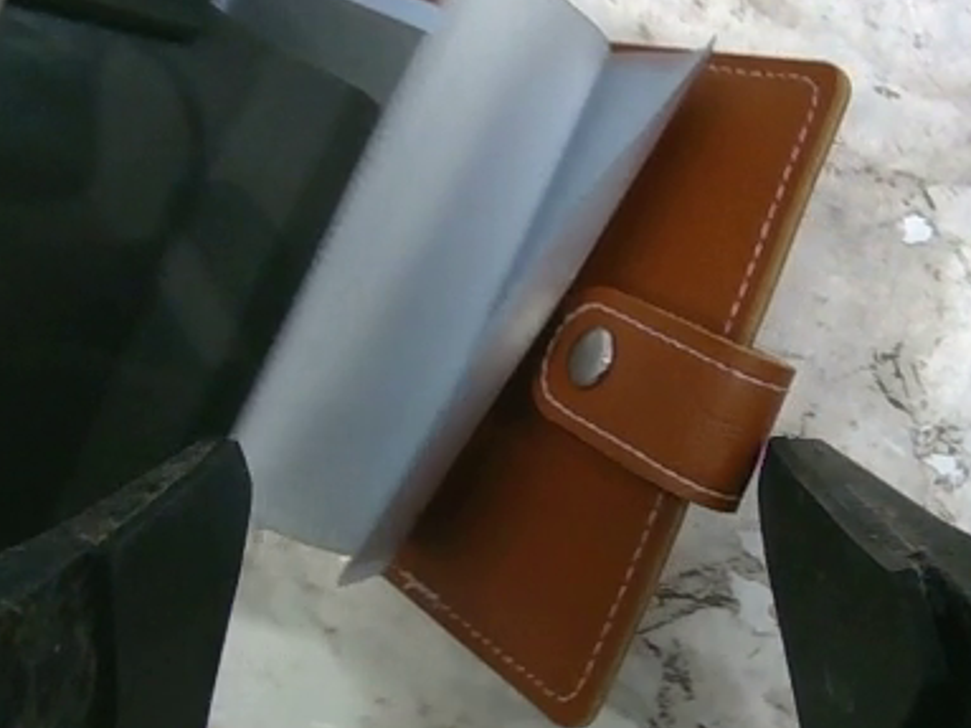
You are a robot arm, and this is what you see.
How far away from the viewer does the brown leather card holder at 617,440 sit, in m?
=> 0.152
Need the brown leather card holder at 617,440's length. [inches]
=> 4.0
